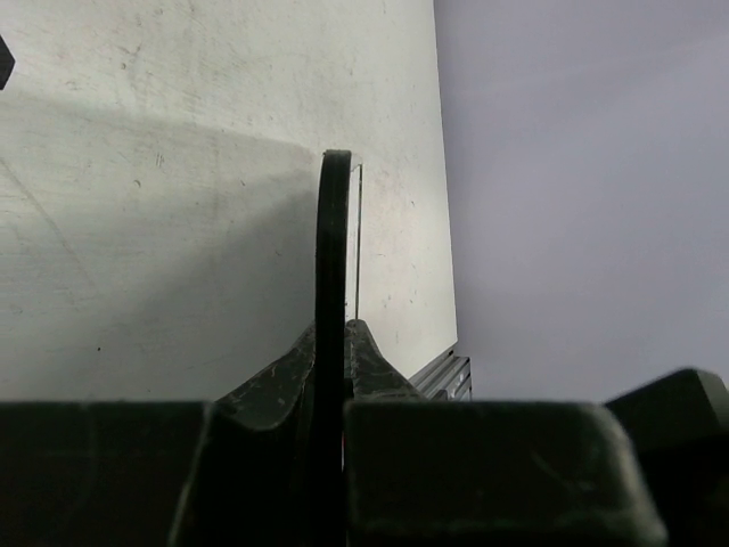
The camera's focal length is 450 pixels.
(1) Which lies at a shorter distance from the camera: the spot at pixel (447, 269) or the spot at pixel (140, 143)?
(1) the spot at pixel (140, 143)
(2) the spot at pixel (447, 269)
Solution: (1) the spot at pixel (140, 143)
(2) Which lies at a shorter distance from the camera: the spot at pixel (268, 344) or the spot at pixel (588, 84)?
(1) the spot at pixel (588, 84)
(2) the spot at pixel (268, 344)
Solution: (2) the spot at pixel (268, 344)
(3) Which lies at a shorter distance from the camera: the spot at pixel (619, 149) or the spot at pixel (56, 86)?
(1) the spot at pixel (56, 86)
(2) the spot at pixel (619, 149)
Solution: (1) the spot at pixel (56, 86)
